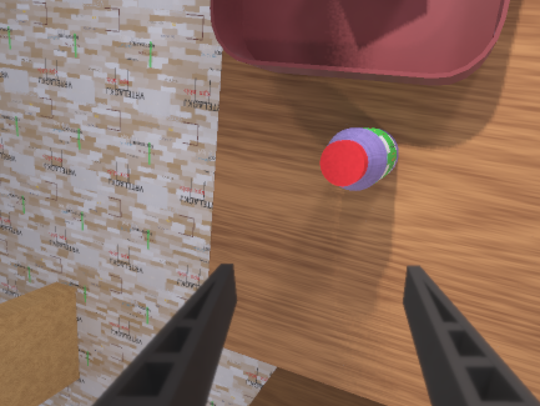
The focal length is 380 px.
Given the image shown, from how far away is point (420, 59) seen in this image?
315 mm

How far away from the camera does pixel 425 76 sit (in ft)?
0.894

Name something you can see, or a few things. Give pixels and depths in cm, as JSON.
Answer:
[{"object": "bottle", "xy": [354, 160], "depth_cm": 24.4}]

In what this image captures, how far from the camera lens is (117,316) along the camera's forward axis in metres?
1.671

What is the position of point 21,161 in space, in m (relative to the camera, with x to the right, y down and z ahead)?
(-1.007, -0.162, 1.731)

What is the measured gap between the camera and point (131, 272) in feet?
5.211

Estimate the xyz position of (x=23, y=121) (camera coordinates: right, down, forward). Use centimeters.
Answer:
(-96.7, -31.5, 168.1)

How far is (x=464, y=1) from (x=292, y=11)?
0.480ft

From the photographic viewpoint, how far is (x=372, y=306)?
37.4cm

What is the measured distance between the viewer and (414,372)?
14.43 inches

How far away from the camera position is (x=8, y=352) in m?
1.525

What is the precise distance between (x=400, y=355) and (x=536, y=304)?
13.7 cm

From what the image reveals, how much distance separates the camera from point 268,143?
1.290 feet
